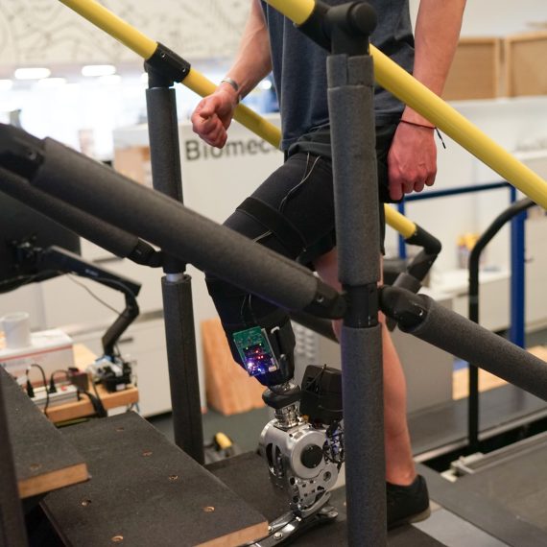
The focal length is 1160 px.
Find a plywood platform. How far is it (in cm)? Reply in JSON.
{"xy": [146, 493], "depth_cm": 214.8}
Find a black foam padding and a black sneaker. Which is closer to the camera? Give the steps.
Black foam padding: at (174, 227), depth ≈ 174.9 cm
Black sneaker: at (407, 503), depth ≈ 254.2 cm
Comparison: 174.9 < 254.2
Closer to the camera: black foam padding
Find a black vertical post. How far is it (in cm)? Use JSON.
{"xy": [358, 272], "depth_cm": 186.5}
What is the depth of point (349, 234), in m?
1.845
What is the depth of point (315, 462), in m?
2.277
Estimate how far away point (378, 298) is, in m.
1.921
